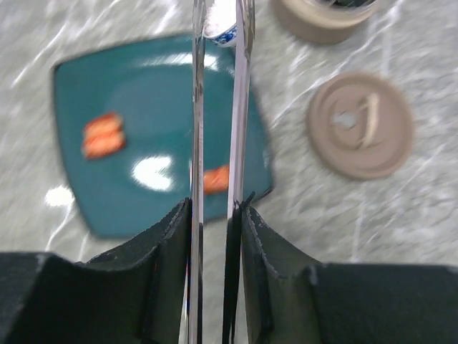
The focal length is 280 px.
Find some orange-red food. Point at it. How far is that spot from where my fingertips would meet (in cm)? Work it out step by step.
Where the fingertips would meet: pixel (216, 207), depth ≈ 14.9 cm
Orange-red food: pixel (215, 178), depth ≈ 24.6 cm
Ahead = object depth − fingertip depth = 24.6 − 14.9 = 9.7 cm
Right of the fingertips ≈ -0.5 cm
Down from the fingertips ≈ -1.3 cm
Distance = √(ahead² + right² + down²) = √(9.7² + (-0.5)² + (-1.3)²) = 9.8 cm
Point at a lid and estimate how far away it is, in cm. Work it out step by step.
Location: (360, 123)
Edge pixels: (307, 126), (413, 126)
Size in pixels = 413 − 307 = 106 px
Physical size ≈ 11.5 cm
Distance = focal length × physical size ÷ size in pixels = 280 × 11.5 ÷ 106 = 30.4 cm
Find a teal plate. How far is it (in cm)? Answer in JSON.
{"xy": [124, 190], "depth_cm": 25.1}
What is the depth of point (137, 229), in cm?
24.3
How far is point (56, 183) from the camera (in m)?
0.259
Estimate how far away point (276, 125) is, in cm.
29.5
